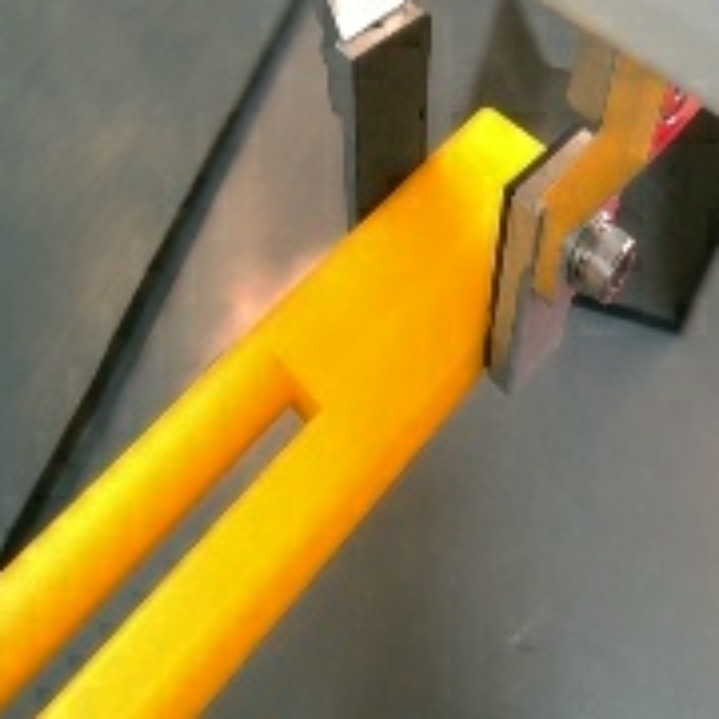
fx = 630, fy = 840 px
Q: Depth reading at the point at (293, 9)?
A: about 0.379 m
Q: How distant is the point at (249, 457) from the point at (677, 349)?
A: about 0.180 m
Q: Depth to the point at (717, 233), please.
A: about 0.226 m
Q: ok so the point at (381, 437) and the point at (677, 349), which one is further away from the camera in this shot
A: the point at (677, 349)
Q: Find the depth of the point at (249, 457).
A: about 0.240 m
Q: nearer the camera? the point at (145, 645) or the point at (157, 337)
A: the point at (145, 645)
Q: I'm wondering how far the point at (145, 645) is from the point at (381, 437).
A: about 0.048 m
